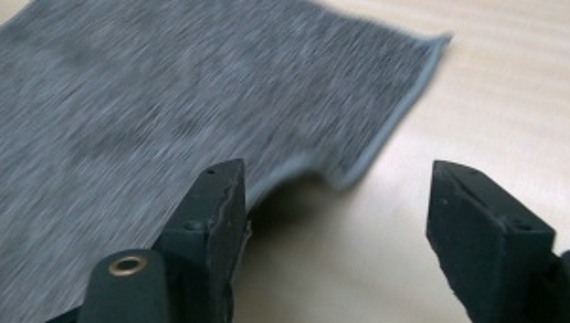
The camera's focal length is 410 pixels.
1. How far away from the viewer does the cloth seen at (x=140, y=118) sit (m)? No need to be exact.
0.23 meters or so.
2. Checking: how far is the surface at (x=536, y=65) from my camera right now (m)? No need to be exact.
I'd estimate 0.20 meters.
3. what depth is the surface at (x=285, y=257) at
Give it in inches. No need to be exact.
7 inches, roughly.
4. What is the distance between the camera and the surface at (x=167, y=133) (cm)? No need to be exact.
I'd estimate 22 centimeters.
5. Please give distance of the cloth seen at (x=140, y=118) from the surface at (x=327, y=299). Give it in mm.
Approximately 141 millimeters.
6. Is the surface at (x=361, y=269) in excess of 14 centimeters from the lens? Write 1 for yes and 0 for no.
1
